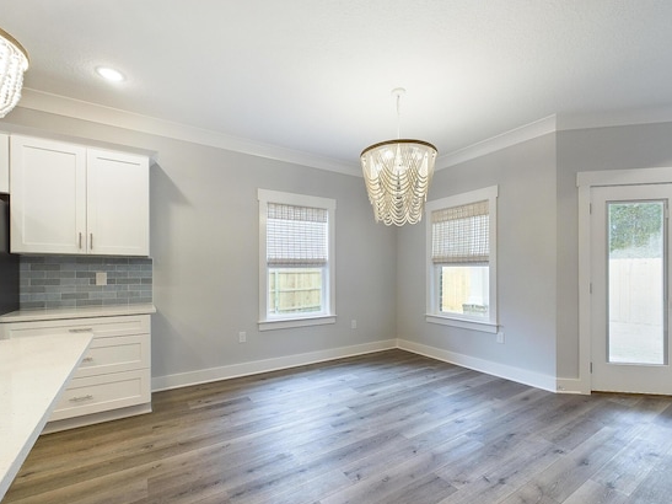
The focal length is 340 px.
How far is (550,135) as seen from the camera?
336cm

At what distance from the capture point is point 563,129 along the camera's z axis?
129 inches

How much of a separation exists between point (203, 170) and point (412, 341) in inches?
140

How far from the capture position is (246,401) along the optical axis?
3.16 metres

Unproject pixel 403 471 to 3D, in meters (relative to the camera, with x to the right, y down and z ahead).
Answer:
(0.42, 1.35, 2.07)

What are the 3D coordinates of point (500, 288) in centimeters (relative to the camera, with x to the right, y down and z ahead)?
(188, 41, 379)

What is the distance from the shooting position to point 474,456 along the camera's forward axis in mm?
2201

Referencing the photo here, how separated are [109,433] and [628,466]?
11.8ft

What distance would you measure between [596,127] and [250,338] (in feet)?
13.9

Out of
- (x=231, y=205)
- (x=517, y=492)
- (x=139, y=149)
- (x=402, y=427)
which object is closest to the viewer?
(x=517, y=492)

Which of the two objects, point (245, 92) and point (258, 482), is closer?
point (258, 482)

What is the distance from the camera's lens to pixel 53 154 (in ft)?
9.30

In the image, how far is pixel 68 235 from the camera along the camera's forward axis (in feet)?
9.44

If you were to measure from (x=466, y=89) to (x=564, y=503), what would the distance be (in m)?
2.89

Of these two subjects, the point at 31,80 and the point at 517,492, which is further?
the point at 31,80

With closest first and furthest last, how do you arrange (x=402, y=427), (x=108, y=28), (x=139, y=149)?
(x=108, y=28) < (x=402, y=427) < (x=139, y=149)

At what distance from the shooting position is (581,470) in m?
2.02

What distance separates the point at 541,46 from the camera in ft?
7.33

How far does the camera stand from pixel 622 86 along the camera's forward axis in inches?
107

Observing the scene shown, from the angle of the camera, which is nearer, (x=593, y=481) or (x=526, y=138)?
(x=593, y=481)

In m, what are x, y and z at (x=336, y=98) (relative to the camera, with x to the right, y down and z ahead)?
(0.01, -1.33, 2.98)

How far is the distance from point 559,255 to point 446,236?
4.61ft

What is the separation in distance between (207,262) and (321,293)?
1.54 meters
